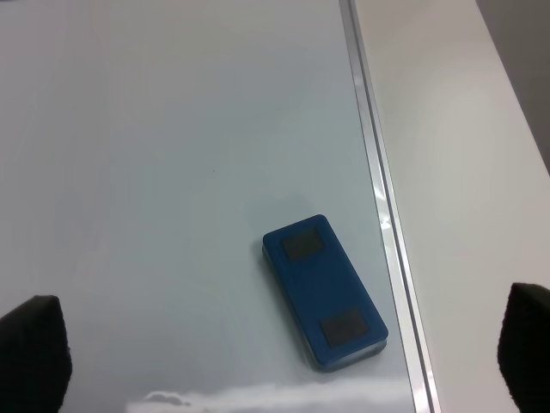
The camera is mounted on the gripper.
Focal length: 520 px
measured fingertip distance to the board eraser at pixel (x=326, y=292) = 264 mm
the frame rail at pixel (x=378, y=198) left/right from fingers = 98 mm right
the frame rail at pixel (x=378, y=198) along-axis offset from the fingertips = 330 mm
